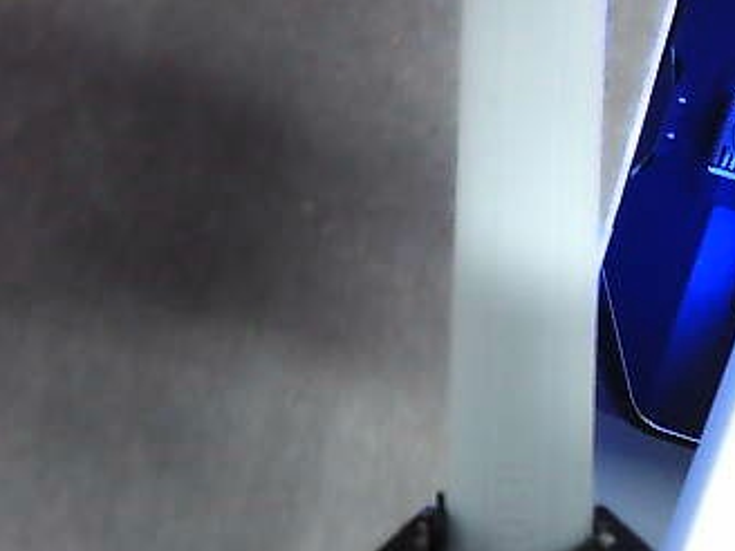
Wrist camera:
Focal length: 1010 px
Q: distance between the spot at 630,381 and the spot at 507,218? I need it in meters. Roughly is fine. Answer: 0.85
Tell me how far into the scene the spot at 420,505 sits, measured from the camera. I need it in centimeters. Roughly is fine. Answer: 24
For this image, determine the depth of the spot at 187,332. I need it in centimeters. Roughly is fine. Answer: 25
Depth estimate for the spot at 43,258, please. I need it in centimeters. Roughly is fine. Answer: 25
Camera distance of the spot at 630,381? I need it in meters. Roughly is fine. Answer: 0.93
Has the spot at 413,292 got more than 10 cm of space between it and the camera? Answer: yes
